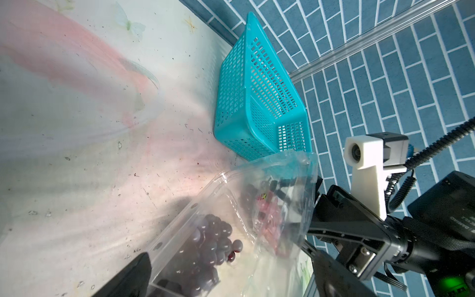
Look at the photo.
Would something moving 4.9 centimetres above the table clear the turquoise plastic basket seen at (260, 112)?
no

